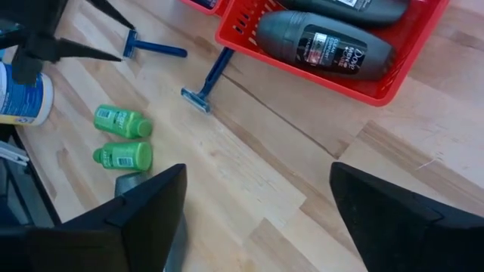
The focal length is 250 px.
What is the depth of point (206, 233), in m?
0.274
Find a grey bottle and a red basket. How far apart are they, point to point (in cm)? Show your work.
Grey bottle: pixel (325, 45), depth ≈ 19.1 cm
Red basket: pixel (384, 92), depth ≈ 16.1 cm
Offset across the image ≈ 5.1 cm
Depth offset = 19.1 − 16.1 = 3.0 cm
Straight-line distance = √(offset across the image² + depth offset²) = √(5.1² + 3.0²) = 5.9 cm
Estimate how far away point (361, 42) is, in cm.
18.5
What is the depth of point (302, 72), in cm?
17.8
